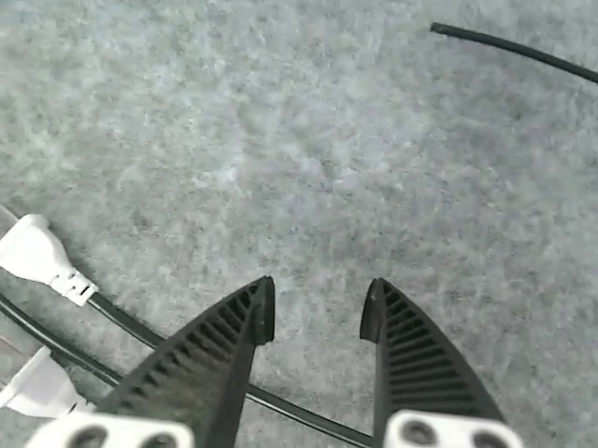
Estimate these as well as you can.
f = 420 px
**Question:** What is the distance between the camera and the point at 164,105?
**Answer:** About 7.0 inches

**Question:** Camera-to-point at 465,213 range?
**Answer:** About 7.4 inches

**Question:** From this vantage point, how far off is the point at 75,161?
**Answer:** About 6.8 inches

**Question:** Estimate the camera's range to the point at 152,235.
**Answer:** About 6.8 inches

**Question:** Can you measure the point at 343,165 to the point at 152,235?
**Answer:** About 3.4 inches

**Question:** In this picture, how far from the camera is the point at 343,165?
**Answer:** About 7.2 inches

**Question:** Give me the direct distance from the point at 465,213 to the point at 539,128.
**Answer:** About 2.1 inches

